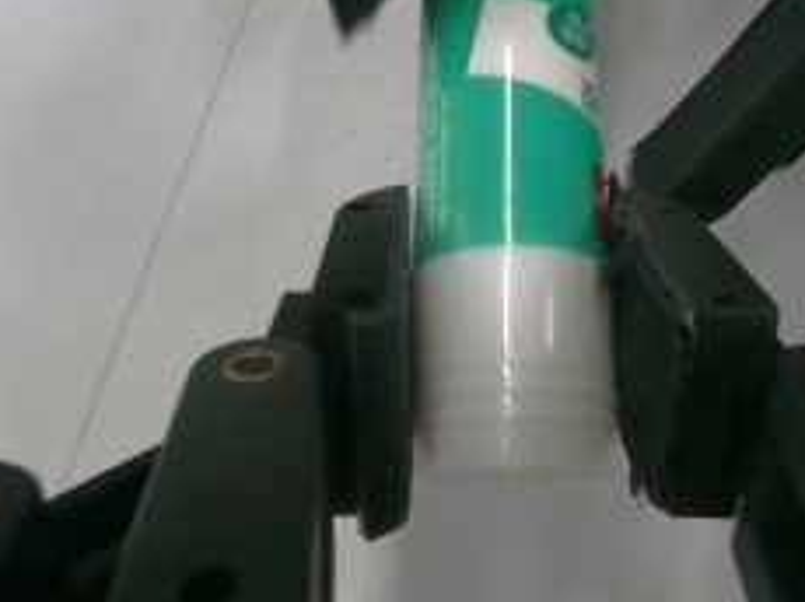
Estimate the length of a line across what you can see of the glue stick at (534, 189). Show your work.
Physical size ≈ 2.1 cm
Endpoints: (418, 189), (603, 189)
Apparent size = 603 - 418 = 185 px
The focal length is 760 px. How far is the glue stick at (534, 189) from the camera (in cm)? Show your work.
Depth = focal length · physical size / apparent size = 760 · 2.1 / 185 = 8.6 cm
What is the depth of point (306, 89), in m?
0.16
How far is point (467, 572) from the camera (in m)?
0.14
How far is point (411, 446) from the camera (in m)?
0.08
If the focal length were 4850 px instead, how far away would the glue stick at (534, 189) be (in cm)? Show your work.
Depth = focal length · physical size / apparent size = 4850 · 2.1 / 185 = 55.1 cm
